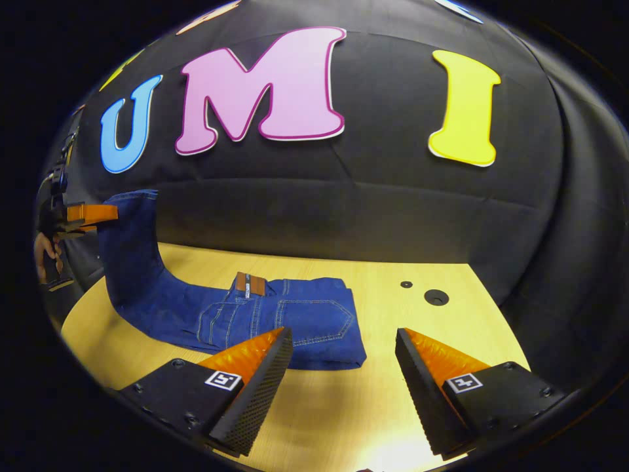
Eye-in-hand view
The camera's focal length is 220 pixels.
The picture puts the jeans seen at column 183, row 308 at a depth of 348 mm.
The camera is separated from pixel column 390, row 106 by 289 mm.
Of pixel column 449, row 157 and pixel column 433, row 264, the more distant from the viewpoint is pixel column 433, row 264.
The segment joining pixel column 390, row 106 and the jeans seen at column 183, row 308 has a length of 581 mm.
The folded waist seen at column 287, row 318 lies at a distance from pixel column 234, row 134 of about 388 mm.
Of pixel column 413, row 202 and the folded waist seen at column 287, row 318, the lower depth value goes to the folded waist seen at column 287, row 318.
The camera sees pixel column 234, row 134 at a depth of 342 mm.
